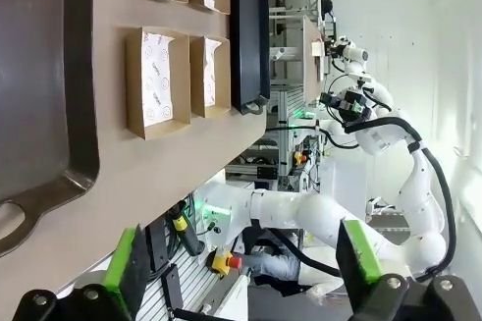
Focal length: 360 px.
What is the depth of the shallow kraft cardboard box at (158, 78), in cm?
51.9
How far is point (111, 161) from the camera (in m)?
0.410
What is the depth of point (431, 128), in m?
4.324
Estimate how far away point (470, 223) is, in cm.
298.1
